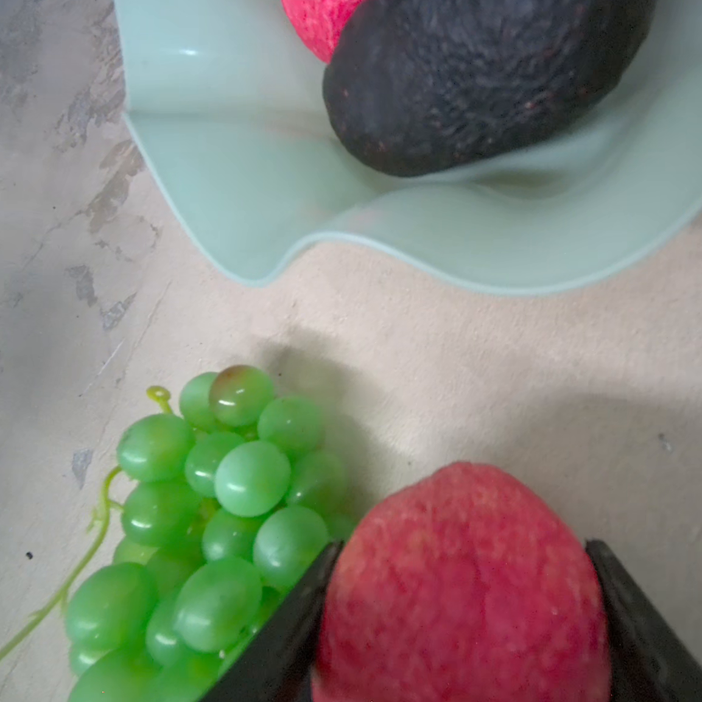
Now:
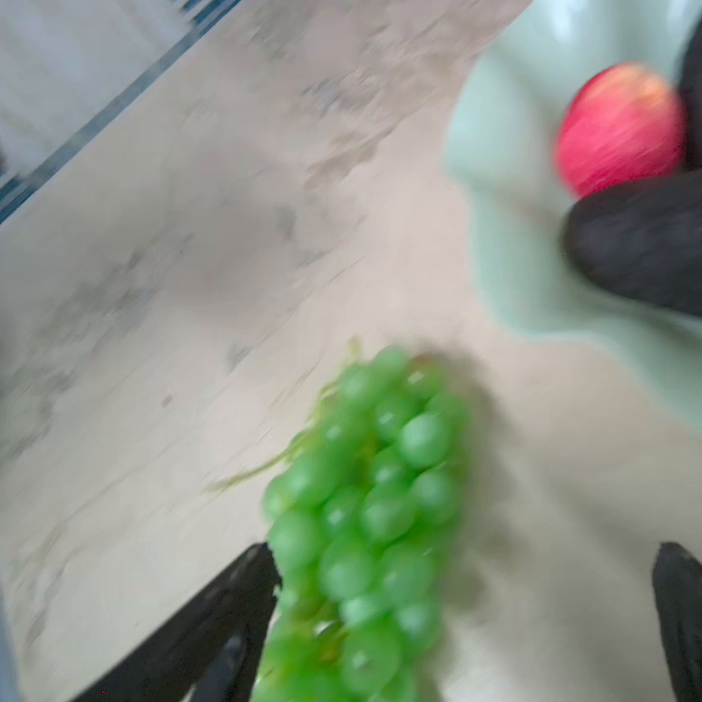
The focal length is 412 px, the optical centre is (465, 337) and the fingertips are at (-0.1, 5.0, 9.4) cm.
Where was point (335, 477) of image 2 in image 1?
[146, 589]
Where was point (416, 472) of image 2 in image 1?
[259, 522]
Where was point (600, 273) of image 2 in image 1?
[385, 146]
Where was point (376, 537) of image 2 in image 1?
[202, 652]
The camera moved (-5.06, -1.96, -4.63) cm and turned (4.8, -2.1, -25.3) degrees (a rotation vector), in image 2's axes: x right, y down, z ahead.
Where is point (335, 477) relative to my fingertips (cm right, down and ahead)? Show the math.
Same point in image 1: (146, 589)
Lens distortion: small
Corrected for the turn = (146, 589) rotated by (-4.8, 2.1, 25.3) degrees = (73, 466)
Shift in x = 73 - 335 = -262 px
Pixels from centre = 73 - 465 = -392 px
Depth = (focal length × move right - pixels from centre × move ahead) / shift = (412 × (-5.06) - (-392) × (-4.63)) / (-262) = (-2084.72 - 1814.96) / (-262) = -3899.68 / (-262) = 14.9 cm
Right of the camera ≈ -4.7 cm
Down from the camera ≈ 4.7 cm
From the fingertips = (right, down, depth) - fingertips = (-4.7, 4.7, 14.9) - (-0.1, 5.0, 9.4) = (-4.6, -0.3, 5.5) cm
Between the fingers? no
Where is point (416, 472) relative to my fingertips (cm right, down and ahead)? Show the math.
Same point in image 1: (259, 522)
Lens distortion: small
Corrected for the turn = (259, 522) rotated by (-4.8, 2.1, 25.3) degrees = (204, 454)
Shift in x = 204 - 416 = -212 px
Pixels from centre = 204 - 465 = -261 px
Depth = (focal length × move right - pixels from centre × move ahead) / shift = (412 × (-5.06) - (-261) × (-4.63)) / (-212) = (-2084.72 - 1208.43) / (-212) = -3293.15 / (-212) = 15.5 cm
Right of the camera ≈ -1.8 cm
Down from the camera ≈ 4.8 cm
From the fingertips = (right, down, depth) - fingertips = (-1.8, 4.8, 15.5) - (-0.1, 5.0, 9.4) = (-1.7, -0.2, 6.1) cm
Between the fingers? no
